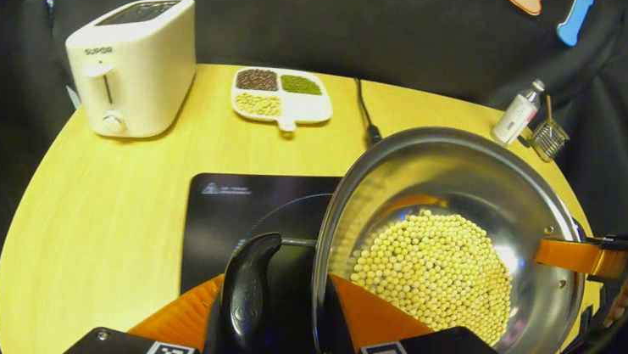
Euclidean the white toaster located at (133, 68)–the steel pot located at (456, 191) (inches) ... 13.4
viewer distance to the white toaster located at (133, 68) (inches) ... 8.0
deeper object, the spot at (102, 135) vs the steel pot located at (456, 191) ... spot at (102, 135)
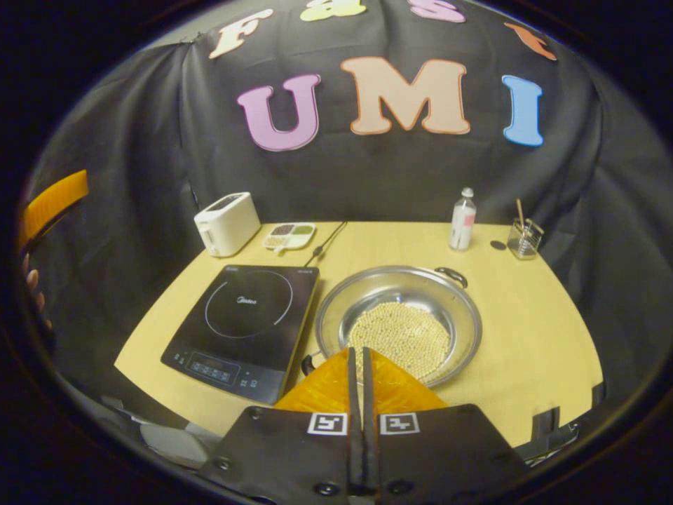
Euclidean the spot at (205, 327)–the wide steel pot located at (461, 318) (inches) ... 18.9
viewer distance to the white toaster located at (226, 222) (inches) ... 24.6
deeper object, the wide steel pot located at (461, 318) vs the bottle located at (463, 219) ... bottle
